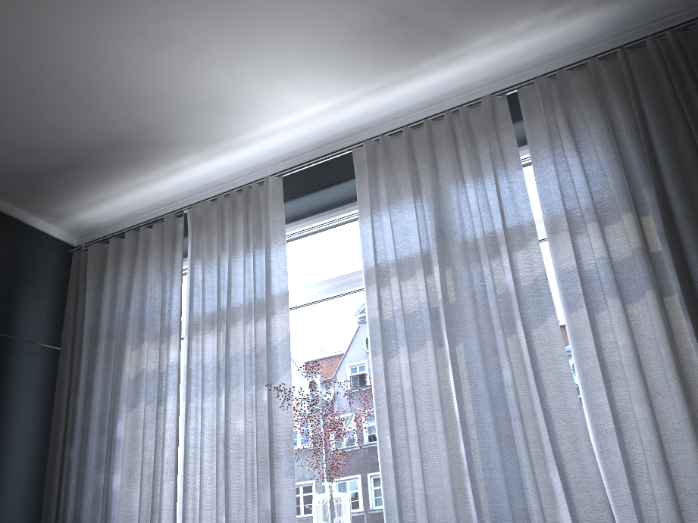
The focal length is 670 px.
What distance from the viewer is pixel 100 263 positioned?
166 inches

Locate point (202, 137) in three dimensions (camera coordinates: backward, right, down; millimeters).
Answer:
(-3763, -816, -693)

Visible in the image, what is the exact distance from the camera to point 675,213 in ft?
8.72

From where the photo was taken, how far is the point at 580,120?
2.99m

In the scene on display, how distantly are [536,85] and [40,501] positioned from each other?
11.7ft

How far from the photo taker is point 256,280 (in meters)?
3.52

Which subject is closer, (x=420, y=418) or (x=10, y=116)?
(x=420, y=418)

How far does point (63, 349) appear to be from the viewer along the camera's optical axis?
4.07 m

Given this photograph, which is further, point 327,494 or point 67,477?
point 67,477

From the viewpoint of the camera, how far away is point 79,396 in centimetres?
388

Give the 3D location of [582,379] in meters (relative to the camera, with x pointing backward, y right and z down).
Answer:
(-2.62, 0.91, 0.46)

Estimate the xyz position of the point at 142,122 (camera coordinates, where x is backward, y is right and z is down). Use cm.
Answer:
(-361, -110, -74)

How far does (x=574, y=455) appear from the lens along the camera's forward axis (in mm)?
2479

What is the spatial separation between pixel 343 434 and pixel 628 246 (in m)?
1.53

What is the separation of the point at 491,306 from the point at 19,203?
120 inches

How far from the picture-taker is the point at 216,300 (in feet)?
12.0

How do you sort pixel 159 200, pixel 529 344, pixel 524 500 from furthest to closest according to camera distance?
pixel 159 200, pixel 529 344, pixel 524 500

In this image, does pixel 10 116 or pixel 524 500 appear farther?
pixel 10 116

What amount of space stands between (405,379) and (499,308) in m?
0.53

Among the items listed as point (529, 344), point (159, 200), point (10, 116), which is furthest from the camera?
point (159, 200)

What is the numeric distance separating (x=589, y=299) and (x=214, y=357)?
1.90m

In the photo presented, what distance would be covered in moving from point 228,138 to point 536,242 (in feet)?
6.01

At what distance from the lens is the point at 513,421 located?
8.74 feet
